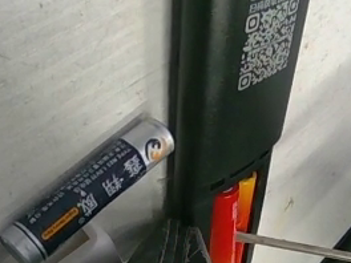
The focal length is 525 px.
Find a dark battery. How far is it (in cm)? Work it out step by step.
Position in the image: (85, 196)
Opposite edges: (11, 254), (163, 125)
Size in pixels = √((163 − 11)² + (254 − 125)²) = 199 px
Actual size ≈ 4.3 cm
Depth = focal length × actual size / size in pixels = 525 × 4.3 / 199 = 11.3 cm
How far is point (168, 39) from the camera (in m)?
0.116
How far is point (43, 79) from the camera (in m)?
0.094
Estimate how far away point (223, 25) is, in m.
0.108
